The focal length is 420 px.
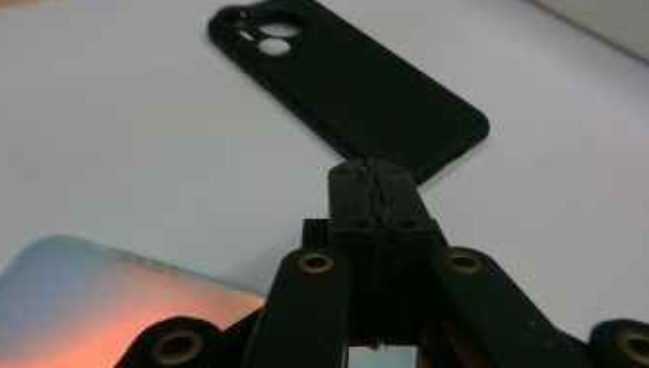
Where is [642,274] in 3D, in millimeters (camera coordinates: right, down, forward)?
(135, 38, 177)

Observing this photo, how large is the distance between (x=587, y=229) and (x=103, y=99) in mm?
238

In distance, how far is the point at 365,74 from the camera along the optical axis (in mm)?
229

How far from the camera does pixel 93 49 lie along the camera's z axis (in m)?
0.233

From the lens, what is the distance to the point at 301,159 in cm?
19.7

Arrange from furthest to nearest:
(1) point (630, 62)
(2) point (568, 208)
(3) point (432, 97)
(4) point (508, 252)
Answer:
(1) point (630, 62)
(3) point (432, 97)
(2) point (568, 208)
(4) point (508, 252)

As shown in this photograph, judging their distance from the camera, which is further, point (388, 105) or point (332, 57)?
point (332, 57)

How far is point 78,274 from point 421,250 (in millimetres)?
129

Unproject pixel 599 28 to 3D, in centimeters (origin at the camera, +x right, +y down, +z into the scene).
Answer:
(19.6, -11.1, 29.6)

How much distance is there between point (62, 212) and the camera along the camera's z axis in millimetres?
165

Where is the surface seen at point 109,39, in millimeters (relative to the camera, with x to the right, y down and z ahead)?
(-124, -83, 239)

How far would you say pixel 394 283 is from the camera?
0.262ft

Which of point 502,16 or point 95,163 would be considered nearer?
point 95,163

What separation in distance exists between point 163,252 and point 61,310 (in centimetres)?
3.7

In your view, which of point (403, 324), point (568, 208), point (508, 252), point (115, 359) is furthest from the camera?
point (568, 208)

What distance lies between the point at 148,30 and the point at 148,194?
0.127 m

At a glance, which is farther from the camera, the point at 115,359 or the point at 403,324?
the point at 115,359

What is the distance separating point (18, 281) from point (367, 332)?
5.18 inches

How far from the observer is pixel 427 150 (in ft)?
0.649

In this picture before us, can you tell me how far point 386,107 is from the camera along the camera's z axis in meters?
0.214

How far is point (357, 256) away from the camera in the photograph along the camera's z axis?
7.9 cm

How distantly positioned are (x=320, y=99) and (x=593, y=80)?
18.6cm

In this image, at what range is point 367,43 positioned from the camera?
0.817 feet
